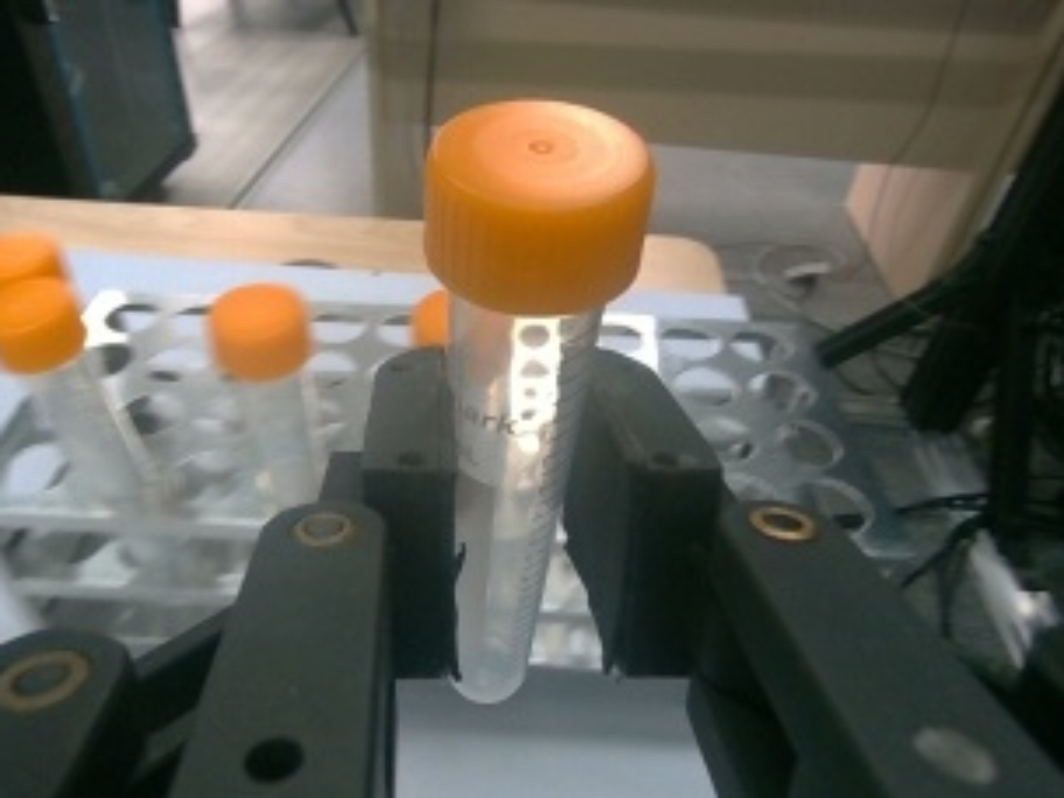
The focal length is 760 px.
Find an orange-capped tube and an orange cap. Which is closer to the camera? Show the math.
Orange-capped tube: at (19, 253), depth: about 18.0 cm
Orange cap: at (260, 313), depth: about 15.6 cm
Depths: 15.6 < 18.0
Closer: orange cap
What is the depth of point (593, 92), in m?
1.40
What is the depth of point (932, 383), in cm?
138.2
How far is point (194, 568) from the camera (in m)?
0.21
